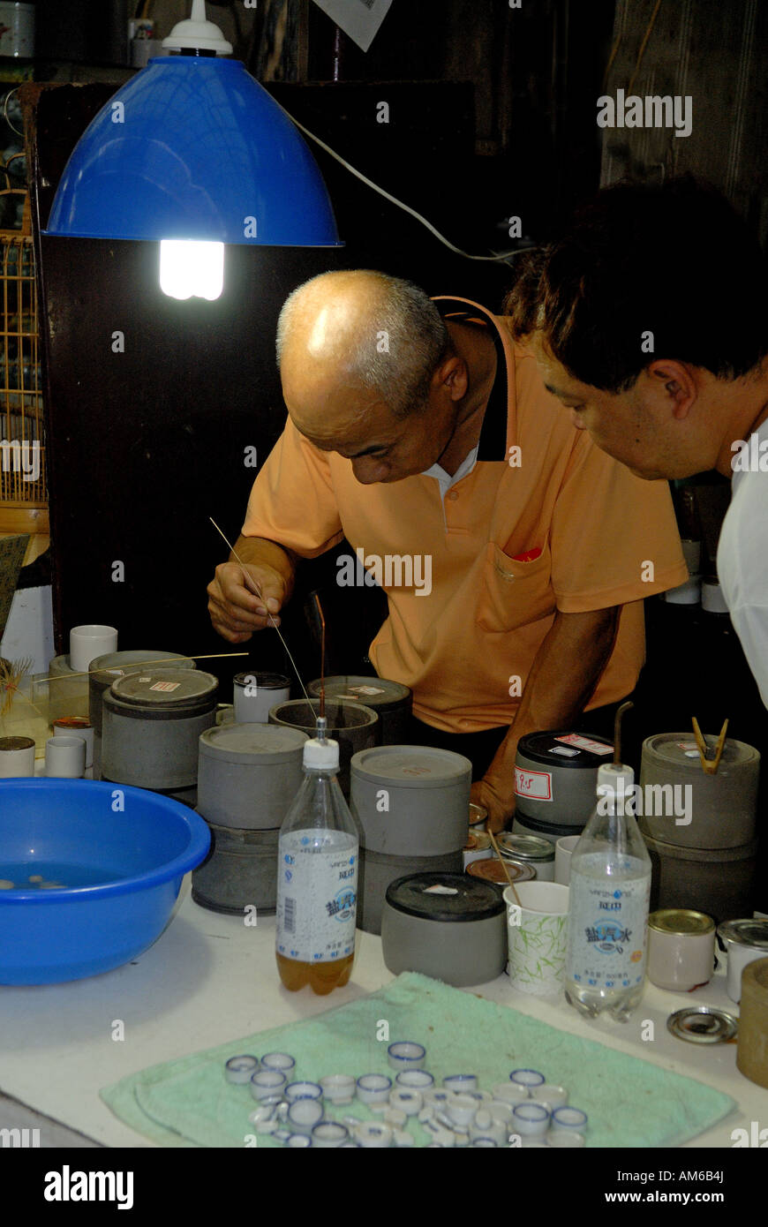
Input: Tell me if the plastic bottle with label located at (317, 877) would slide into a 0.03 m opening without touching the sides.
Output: no
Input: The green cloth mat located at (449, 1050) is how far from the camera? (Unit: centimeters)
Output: About 155.8 cm from the camera.
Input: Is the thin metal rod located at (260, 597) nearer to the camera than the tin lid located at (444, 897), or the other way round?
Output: The closer one is the tin lid.
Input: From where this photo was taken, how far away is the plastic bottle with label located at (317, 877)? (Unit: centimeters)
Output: The depth is 159.6 cm.
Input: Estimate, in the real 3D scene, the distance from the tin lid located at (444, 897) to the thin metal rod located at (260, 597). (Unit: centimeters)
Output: Looks like 68.5 cm.
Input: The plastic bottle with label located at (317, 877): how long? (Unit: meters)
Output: Probably 0.229 m.
